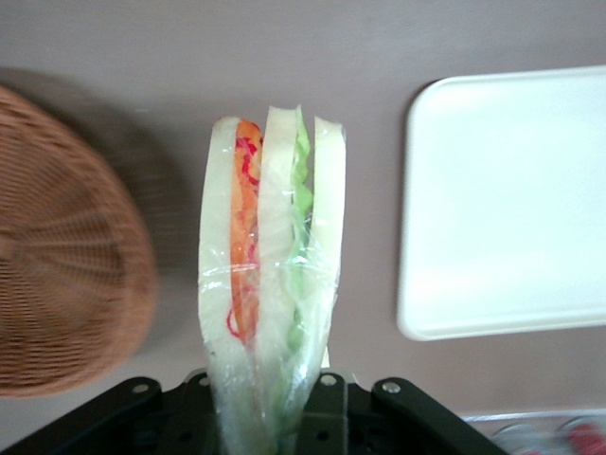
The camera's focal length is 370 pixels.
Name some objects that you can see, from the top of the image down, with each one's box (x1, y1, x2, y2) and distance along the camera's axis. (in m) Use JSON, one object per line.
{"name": "white tray", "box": [399, 66, 606, 340], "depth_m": 0.360}
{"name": "brown wicker basket", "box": [0, 87, 157, 396], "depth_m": 0.344}

